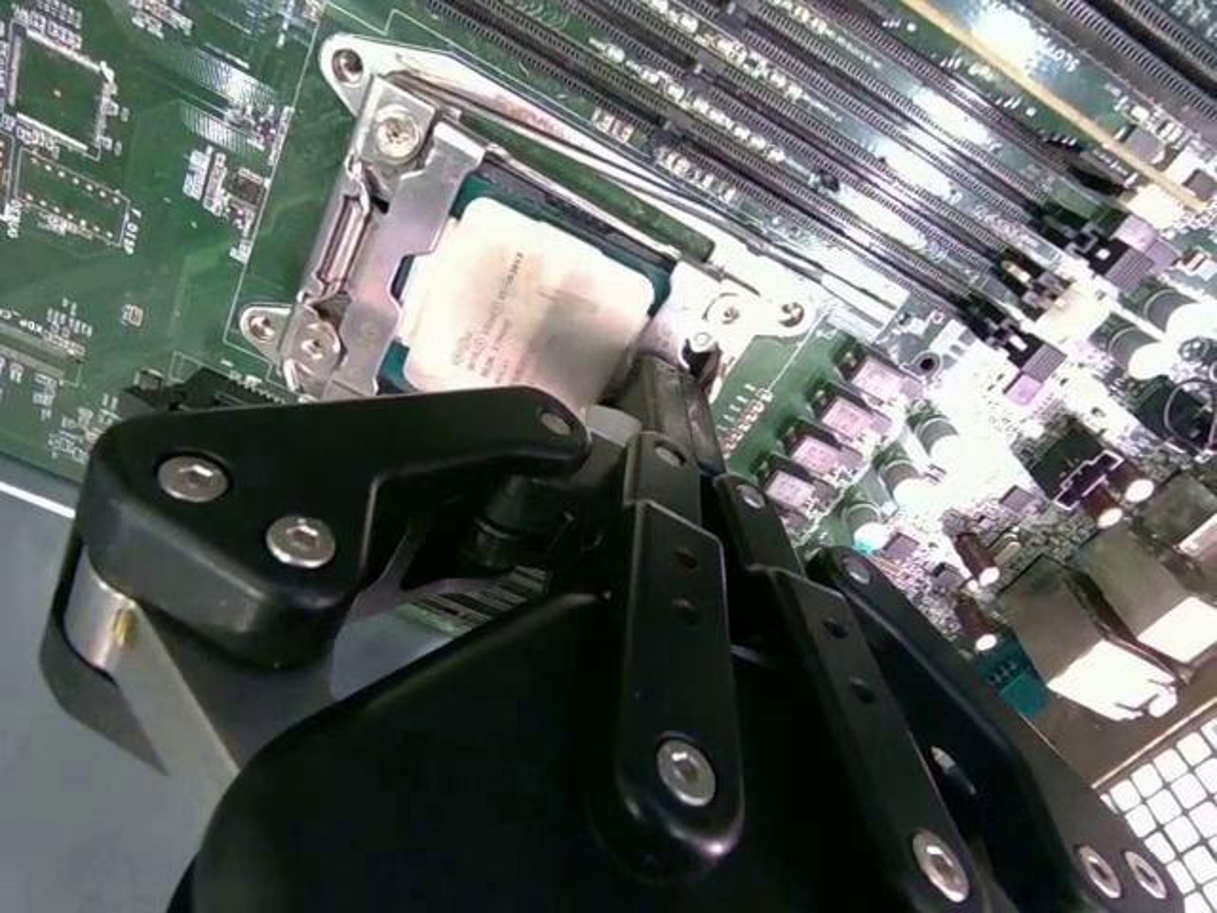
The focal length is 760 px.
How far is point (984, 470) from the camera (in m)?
0.174
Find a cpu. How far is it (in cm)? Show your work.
Location: (523, 314)
Opposite edges: (413, 274), (615, 366)
Size in pixels = √((615 - 413)² + (366 - 274)²) = 222 px
Actual size ≈ 4.4 cm
Distance = focal length × actual size / size in pixels = 760 × 4.4 / 222 = 15.1 cm
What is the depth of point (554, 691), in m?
0.076
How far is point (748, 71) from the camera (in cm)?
13.0
